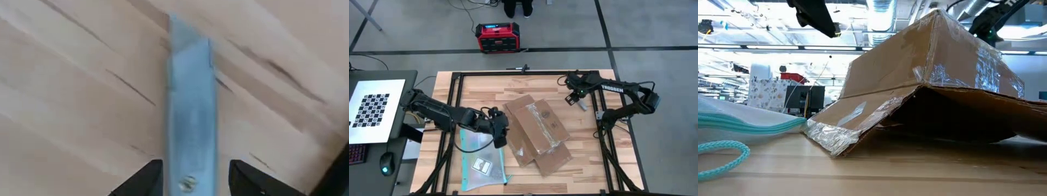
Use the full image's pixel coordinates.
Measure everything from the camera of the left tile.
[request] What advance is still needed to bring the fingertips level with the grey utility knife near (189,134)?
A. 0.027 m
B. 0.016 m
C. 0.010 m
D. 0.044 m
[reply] D
